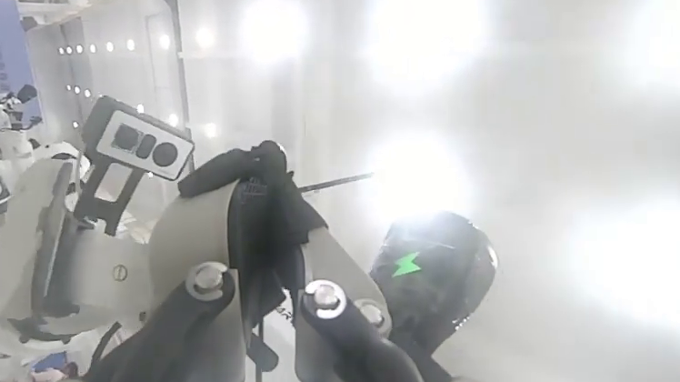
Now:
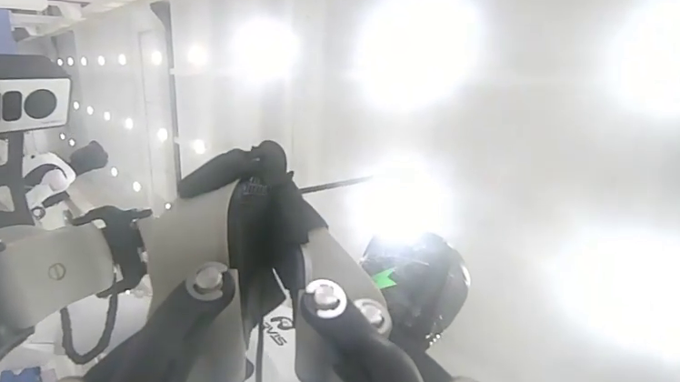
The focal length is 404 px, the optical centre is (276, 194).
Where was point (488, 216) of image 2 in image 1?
[506, 192]
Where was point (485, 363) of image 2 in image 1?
[503, 340]
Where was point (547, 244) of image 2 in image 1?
[567, 220]
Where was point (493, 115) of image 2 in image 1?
[510, 88]
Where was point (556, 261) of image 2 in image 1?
[577, 237]
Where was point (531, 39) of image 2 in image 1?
[551, 8]
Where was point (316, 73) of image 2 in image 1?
[326, 52]
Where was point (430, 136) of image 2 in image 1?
[445, 113]
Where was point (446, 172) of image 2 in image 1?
[462, 149]
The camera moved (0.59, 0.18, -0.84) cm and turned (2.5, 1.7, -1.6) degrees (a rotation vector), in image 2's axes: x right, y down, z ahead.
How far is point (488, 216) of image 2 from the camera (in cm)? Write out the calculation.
Match in image 1: (506, 192)
Lens distortion: small
Corrected for the turn = (506, 192) rotated by (-2.5, -1.7, 1.6) degrees = (490, 216)
Parallax in x = 490 - 488 = 2 px, too small to triangulate
Estimated depth ~ 242.8 cm
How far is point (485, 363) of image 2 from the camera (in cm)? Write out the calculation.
Match in image 1: (503, 340)
Lens distortion: small
Corrected for the turn = (503, 340) rotated by (-2.5, -1.7, 1.6) degrees = (487, 364)
Parallax in x = 487 - 485 = 2 px, too small to triangulate
Estimated depth ~ 273.3 cm
